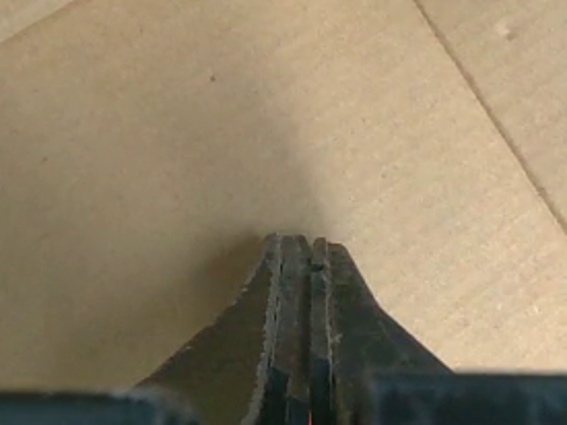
Q1. please estimate depth for point column 394, row 296
A1. Roughly 0.156 metres

Q2. Estimate the distance that separates point column 306, row 190 and point column 71, row 54.
A2. Roughly 0.051 metres

Q3. How far away does point column 236, row 227 sit from the point where this was shot?
A3. Roughly 0.154 metres

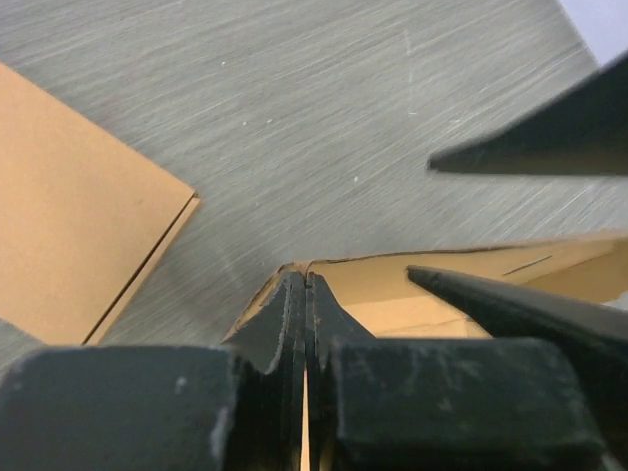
Q4. please estimate depth for point column 531, row 137
A4. Roughly 0.106 metres

Q5. Estimate the distance that separates point column 547, row 106 and point column 342, row 31.
A5. Roughly 0.322 metres

Q6. How far away does point column 199, row 83 sit from the point where this was shot?
A6. Roughly 0.327 metres

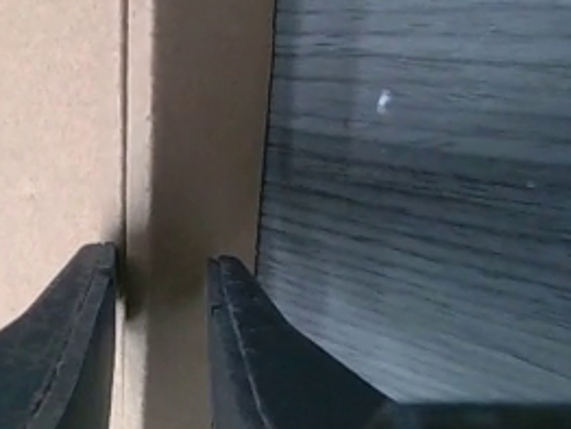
Q7. please estimate depth for point column 134, row 35
A7. Roughly 0.125 metres

Q8. Estimate the distance that separates point column 506, row 75 and point column 134, row 35.
A8. Roughly 0.054 metres

Q9. How far away does point column 452, row 184 sit from the point where this was shot?
A9. Roughly 0.133 metres

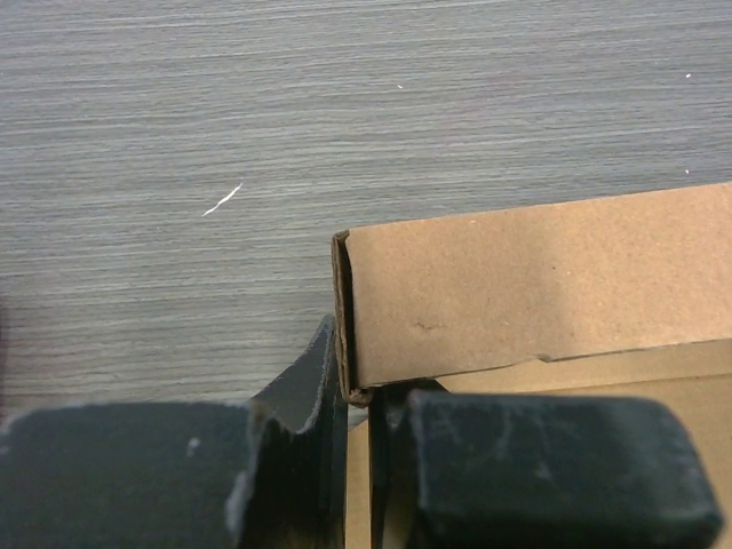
Q10. please estimate depth for point column 426, row 344
A10. Roughly 0.078 metres

Q11. Estimate the distance that separates point column 93, row 112 and point column 546, row 16.
A11. Roughly 0.260 metres

Q12. How far away does point column 93, row 112 sit from the point where this was shot?
A12. Roughly 0.247 metres

